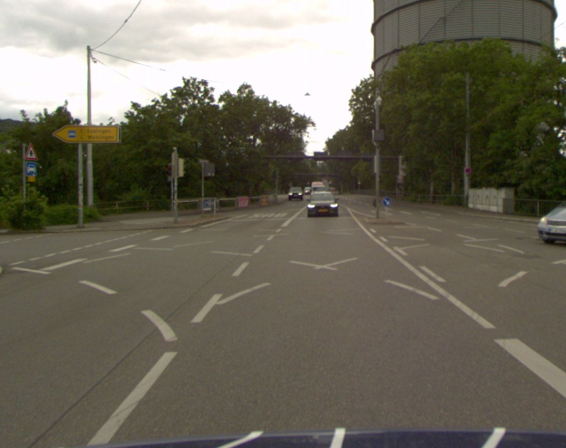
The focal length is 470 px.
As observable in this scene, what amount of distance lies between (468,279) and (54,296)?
6956mm

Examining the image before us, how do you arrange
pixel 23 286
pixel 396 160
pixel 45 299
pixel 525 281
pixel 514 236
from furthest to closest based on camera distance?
pixel 396 160, pixel 514 236, pixel 23 286, pixel 45 299, pixel 525 281

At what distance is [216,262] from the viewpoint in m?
11.2

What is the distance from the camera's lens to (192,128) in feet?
143

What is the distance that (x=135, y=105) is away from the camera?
3971 centimetres

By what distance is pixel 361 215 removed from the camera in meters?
28.4

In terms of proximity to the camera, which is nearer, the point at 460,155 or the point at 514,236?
the point at 514,236

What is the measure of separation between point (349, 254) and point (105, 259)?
6.16 metres

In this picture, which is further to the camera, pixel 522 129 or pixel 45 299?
pixel 522 129

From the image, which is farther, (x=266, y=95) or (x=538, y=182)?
(x=266, y=95)

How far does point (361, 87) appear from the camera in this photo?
57656mm

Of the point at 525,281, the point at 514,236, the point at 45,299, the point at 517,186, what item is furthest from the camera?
the point at 517,186

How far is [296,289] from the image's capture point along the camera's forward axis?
7.94 m

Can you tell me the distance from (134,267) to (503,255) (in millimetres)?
8494

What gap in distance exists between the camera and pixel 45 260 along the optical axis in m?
13.0

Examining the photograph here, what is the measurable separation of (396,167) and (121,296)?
54387 mm

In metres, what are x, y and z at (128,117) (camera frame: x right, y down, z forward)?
(-12.36, -8.88, 40.28)

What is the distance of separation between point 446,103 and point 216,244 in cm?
2492

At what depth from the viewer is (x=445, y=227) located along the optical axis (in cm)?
1932

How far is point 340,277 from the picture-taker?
347 inches

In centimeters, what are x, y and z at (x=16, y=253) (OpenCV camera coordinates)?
(-761, 80, 1497)

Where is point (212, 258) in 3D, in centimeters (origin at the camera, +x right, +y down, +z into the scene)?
(-162, 81, 1180)

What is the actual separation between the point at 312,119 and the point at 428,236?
1835 inches
